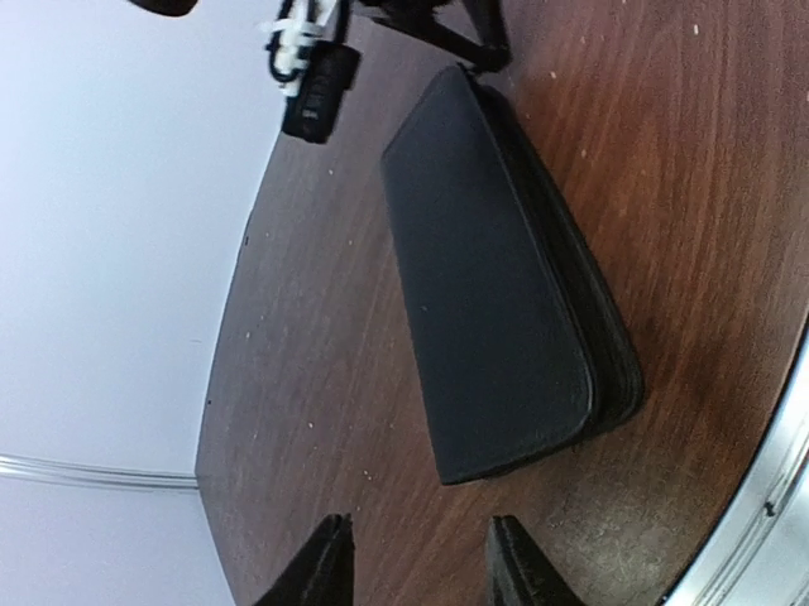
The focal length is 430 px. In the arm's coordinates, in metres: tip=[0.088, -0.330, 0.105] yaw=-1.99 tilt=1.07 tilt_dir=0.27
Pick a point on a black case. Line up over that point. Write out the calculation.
Black case: pixel (529, 371)
Spot straight below the gripper: (600, 494)
Error right in the image: about -0.012 m
Error up in the image: about 0.051 m
Image right, in the arm's axes = (cos(yaw), sin(yaw)) = (cos(-1.99), sin(-1.99)) = (-0.407, -0.913)
Image up, in the arm's axes = (-sin(yaw), cos(yaw)) = (0.913, -0.407)
Move = error right * image right + error up * image up = -0.012 * (-0.407, -0.913) + 0.051 * (0.913, -0.407) = (0.051, -0.010) m
New position = tip + move = (0.088, -0.330) + (0.051, -0.010) = (0.139, -0.340) m
Length of the move = sqrt(0.051^2 + (-0.010)^2) = 0.052 m
Lined up already (within 0.02 m)? 0.052 >= 0.02, so no
